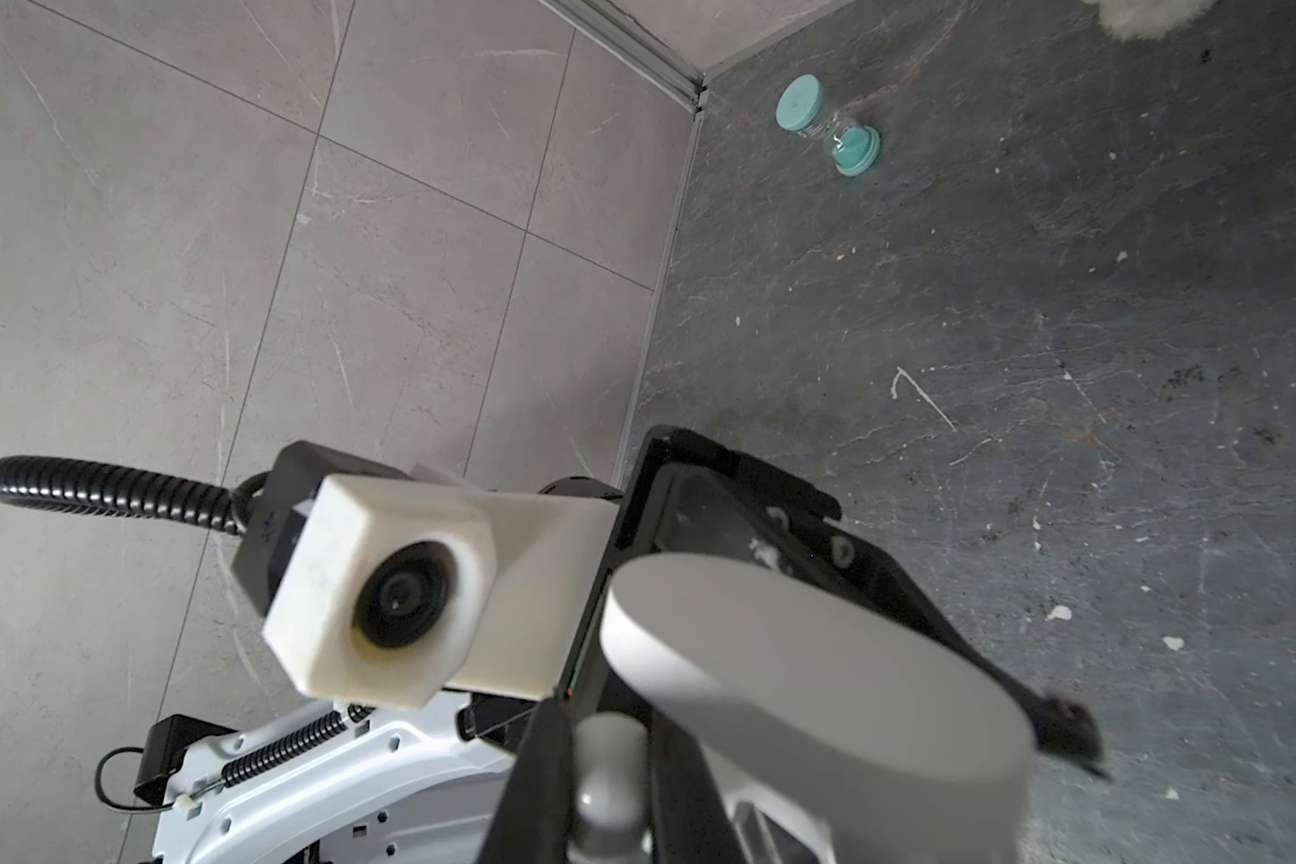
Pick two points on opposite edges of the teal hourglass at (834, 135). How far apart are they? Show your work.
Real span ~ 11.1 cm
Opposite edges: (784, 90), (870, 167)
Apparent span = sqrt((870 - 784)**2 + (167 - 90)**2) = 115 px
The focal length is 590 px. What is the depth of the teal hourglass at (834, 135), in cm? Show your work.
Depth = focal length * real span / apparent span = 590 * 11.1 / 115 = 56.9 cm
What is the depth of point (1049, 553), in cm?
37.6
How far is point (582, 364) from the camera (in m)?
0.821
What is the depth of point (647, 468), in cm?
15.4
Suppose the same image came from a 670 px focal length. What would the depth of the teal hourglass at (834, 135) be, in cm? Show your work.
Depth = focal length * real span / apparent span = 670 * 11.1 / 115 = 64.7 cm
